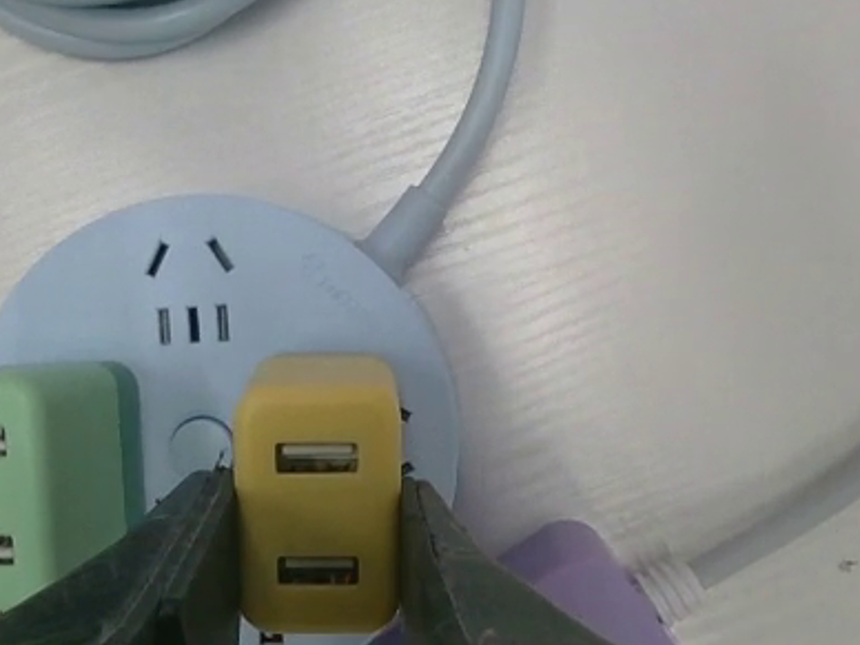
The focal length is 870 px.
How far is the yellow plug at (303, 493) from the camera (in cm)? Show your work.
Actual size ~ 2.6 cm
Endpoints: (238, 496), (399, 491)
Apparent size = sqrt((399 - 238)**2 + (496 - 491)**2) = 161 px
Depth = focal length * actual size / apparent size = 870 * 2.6 / 161 = 14.0 cm
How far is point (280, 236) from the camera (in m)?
0.184
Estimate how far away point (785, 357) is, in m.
0.197
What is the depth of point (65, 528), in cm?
15.6
